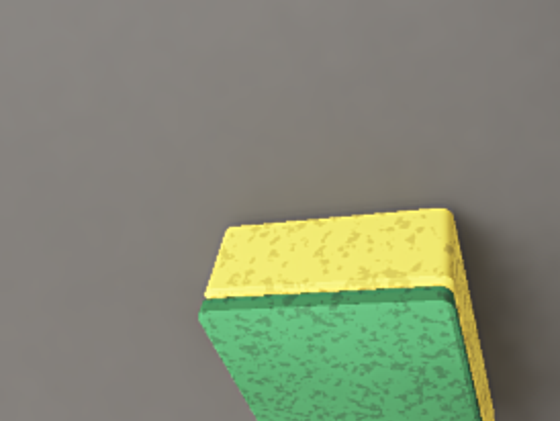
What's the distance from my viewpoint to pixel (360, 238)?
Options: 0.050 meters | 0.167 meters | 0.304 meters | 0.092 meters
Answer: 0.167 meters
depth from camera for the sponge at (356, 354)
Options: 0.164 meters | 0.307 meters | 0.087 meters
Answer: 0.164 meters
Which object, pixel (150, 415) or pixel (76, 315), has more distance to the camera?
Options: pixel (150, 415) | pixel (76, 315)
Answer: pixel (150, 415)
